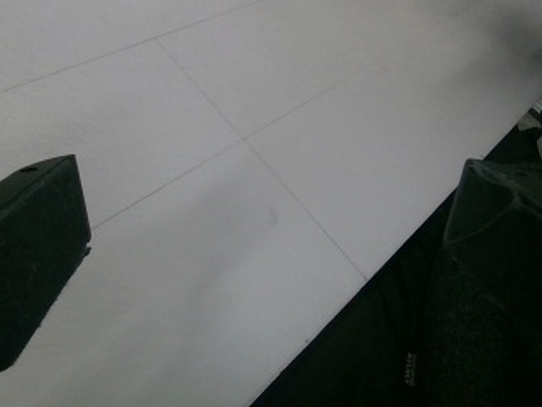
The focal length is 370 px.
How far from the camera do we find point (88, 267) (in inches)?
6.34

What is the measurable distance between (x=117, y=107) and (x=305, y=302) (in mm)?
149

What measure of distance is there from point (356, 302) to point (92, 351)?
0.139 metres

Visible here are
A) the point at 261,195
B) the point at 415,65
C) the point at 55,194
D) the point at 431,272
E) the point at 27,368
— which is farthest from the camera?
the point at 415,65

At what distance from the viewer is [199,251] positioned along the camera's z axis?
18.2cm

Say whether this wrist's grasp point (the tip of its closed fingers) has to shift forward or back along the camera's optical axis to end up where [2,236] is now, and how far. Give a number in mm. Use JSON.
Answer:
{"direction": "back", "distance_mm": 50}

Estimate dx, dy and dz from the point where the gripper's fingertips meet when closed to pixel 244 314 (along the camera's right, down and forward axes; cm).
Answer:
(-0.9, 5.8, 6.8)

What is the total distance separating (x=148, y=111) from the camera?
20.8 centimetres

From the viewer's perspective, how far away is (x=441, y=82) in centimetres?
31.1

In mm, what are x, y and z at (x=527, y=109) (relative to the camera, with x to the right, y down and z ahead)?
(222, -82, 336)

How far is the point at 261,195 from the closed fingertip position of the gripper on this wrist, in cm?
10.0

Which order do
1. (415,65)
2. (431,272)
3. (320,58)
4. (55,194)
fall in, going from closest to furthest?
1. (55,194)
2. (431,272)
3. (320,58)
4. (415,65)

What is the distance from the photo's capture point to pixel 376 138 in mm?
258

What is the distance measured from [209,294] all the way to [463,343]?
0.162 metres

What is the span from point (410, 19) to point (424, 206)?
0.194 m

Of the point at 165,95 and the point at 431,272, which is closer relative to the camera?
the point at 165,95

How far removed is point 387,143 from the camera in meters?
0.259

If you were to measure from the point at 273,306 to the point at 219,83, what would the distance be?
0.142 meters

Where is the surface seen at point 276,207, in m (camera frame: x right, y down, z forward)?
(0.003, 0.002, 0.207)

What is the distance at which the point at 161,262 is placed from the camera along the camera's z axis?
0.173 m

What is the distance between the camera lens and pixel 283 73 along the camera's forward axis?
257 mm

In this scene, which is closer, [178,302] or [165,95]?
[178,302]

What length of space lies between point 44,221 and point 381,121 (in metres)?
0.241

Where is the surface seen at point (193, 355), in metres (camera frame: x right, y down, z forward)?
(-0.034, 0.067, 0.160)

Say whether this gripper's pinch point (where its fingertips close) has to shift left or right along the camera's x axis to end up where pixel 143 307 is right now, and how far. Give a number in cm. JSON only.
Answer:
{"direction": "left", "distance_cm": 5.4}

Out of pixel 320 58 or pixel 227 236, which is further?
pixel 320 58

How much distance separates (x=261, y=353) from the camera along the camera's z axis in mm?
170
